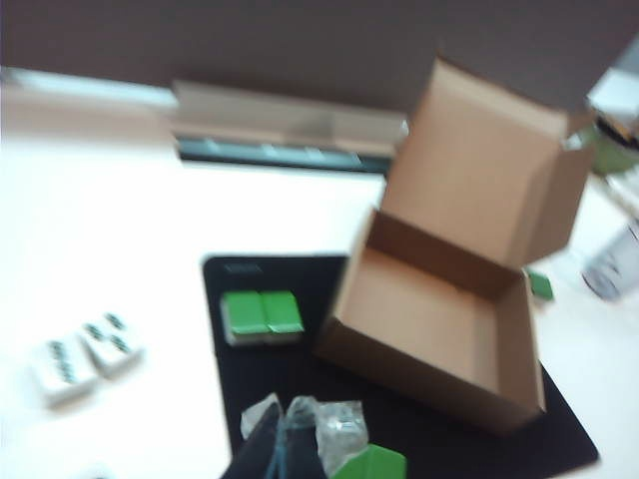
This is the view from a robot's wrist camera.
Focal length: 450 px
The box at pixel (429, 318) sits 20.1 inches from the camera.
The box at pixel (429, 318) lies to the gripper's right.
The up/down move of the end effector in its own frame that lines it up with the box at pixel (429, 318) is 9.7 inches down.
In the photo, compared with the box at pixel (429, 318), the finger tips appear lower.
